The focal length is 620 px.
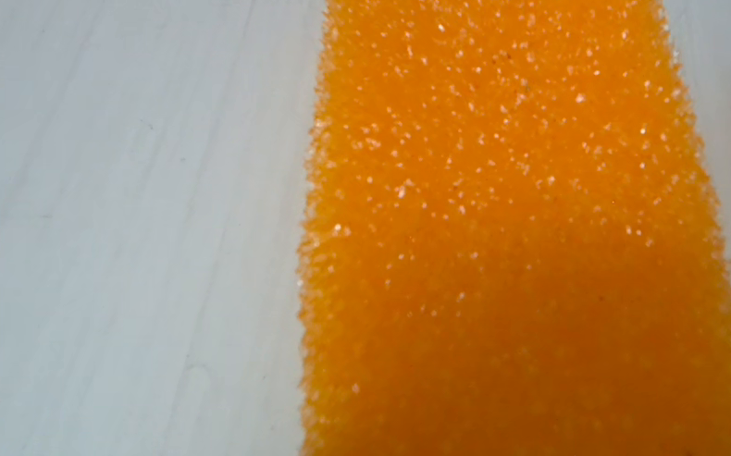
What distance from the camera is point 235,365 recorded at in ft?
0.42

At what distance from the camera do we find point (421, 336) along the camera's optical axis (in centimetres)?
9.5

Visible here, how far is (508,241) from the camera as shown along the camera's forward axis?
0.10 m

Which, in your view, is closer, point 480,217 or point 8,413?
point 480,217

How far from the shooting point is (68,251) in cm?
14.6

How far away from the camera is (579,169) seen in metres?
0.10

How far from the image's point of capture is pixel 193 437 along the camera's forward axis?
124mm

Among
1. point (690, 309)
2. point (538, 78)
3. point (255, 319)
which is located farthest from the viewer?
point (255, 319)

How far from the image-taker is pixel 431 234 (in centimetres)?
10.1

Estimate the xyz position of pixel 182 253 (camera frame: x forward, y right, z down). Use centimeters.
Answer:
(13.9, -3.3, 0.4)

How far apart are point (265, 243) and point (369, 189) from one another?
35 mm

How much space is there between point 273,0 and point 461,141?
0.08 m

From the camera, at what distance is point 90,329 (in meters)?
0.14

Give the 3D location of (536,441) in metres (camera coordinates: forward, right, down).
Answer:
(0.086, 0.024, 0.027)

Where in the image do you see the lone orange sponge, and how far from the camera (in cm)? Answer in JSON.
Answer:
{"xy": [523, 261], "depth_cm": 9.5}

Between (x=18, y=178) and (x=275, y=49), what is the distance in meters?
0.06

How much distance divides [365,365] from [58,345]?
6.8 cm

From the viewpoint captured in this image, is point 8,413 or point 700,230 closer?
point 700,230
